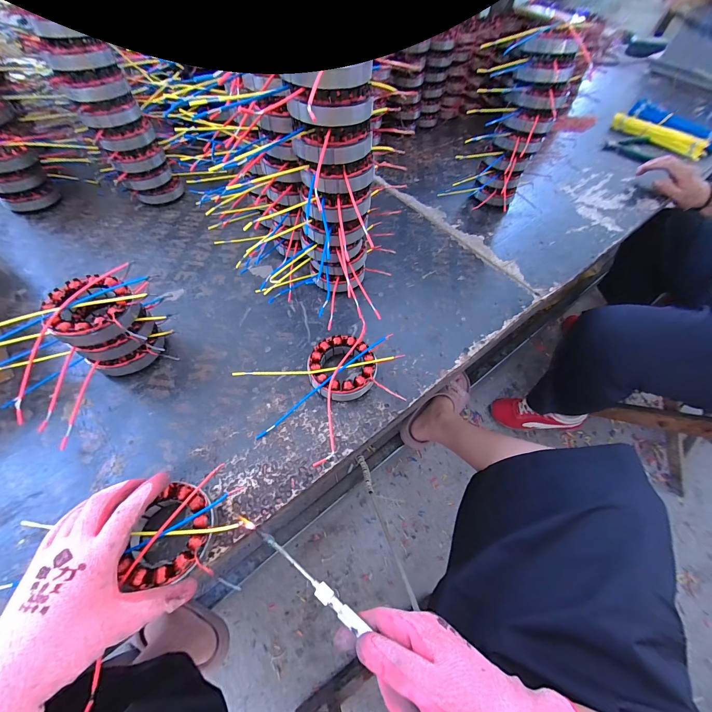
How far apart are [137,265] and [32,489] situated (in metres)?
0.344

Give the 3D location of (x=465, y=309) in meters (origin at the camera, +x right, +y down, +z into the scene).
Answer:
(0.173, -0.073, 0.501)

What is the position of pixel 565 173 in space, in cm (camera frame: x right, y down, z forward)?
(51.3, -44.6, 78.0)

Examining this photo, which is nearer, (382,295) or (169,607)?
(169,607)

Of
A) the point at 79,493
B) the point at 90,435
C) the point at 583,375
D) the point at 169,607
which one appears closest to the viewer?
the point at 169,607

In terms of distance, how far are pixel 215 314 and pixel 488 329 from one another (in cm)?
41.1

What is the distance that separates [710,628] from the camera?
735 mm

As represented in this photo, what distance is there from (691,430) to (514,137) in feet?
2.510

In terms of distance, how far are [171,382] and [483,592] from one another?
18.66 inches

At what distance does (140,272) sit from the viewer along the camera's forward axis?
512 mm

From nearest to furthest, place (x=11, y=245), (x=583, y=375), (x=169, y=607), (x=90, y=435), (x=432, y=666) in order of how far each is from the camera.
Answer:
1. (x=432, y=666)
2. (x=169, y=607)
3. (x=90, y=435)
4. (x=11, y=245)
5. (x=583, y=375)

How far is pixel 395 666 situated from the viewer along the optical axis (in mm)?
227

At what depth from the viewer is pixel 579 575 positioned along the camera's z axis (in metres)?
0.342

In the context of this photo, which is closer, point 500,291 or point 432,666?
point 432,666

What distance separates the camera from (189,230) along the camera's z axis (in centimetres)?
58.0

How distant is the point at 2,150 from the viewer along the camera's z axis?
510 millimetres

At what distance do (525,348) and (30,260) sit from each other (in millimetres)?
1291

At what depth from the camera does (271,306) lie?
48.9 cm

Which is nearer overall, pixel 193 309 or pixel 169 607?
pixel 169 607

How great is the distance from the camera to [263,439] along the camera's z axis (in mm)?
376

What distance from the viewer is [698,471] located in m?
0.882

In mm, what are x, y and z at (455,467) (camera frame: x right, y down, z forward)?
(286, 321, 917)

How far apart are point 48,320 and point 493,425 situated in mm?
1023
